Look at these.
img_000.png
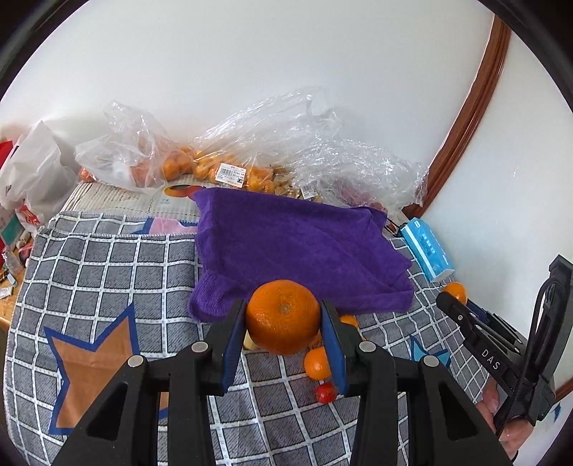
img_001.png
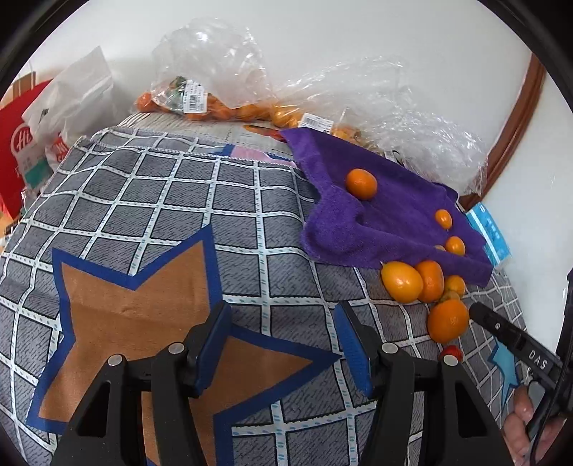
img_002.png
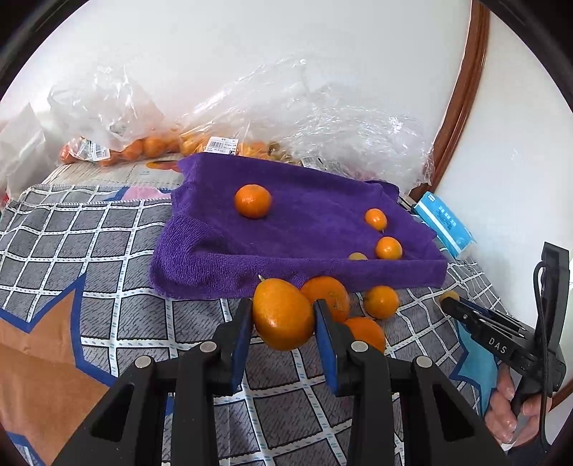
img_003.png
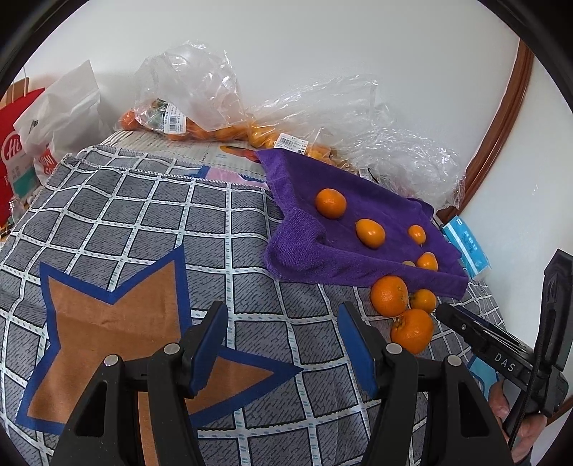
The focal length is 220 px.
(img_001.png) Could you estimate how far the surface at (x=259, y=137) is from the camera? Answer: about 11.3 inches
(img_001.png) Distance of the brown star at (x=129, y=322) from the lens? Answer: about 3.7 inches
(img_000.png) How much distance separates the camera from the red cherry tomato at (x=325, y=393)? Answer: about 7.5 inches
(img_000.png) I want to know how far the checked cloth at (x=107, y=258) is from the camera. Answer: about 8.7 inches
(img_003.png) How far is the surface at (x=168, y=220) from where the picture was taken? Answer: about 7.0 inches
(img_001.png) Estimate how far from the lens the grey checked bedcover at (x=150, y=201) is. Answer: about 6.1 inches
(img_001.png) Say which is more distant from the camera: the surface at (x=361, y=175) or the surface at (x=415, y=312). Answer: the surface at (x=361, y=175)
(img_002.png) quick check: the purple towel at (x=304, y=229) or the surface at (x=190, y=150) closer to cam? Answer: the purple towel at (x=304, y=229)
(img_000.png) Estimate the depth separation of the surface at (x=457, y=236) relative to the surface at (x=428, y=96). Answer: about 5.5 inches
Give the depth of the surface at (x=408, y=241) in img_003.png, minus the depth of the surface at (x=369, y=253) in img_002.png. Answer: 2.5 inches
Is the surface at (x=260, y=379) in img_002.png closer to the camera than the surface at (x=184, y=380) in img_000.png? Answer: no
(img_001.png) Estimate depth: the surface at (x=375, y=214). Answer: about 9.5 inches
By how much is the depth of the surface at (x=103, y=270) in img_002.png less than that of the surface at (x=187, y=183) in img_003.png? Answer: 3.5 inches
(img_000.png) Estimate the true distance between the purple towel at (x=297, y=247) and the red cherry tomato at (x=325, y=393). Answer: about 8.7 inches
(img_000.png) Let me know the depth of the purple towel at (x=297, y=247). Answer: about 13.7 inches
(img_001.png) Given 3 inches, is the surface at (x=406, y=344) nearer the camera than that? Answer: no
